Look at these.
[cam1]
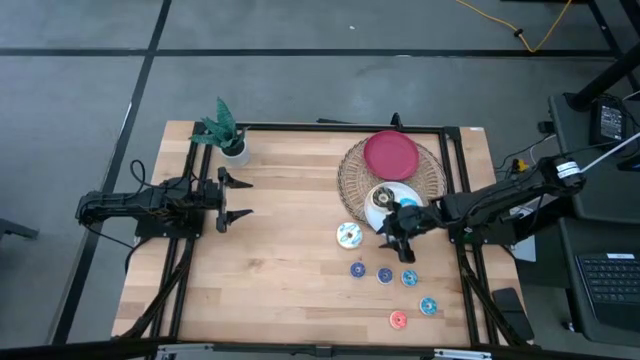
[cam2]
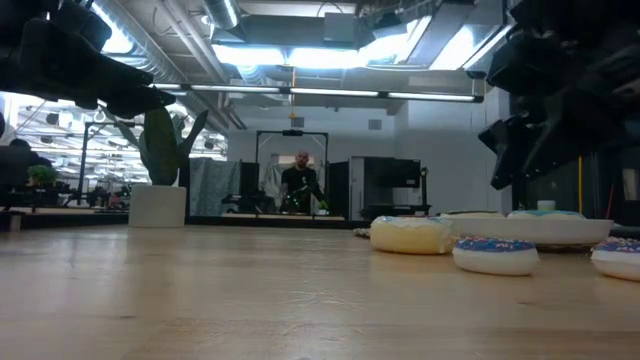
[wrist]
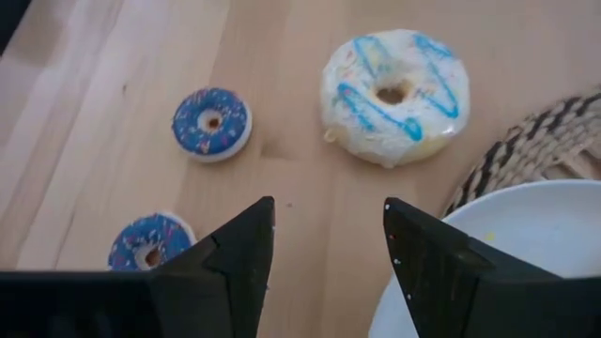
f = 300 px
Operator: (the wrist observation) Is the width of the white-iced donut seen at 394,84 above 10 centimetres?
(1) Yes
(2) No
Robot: 2
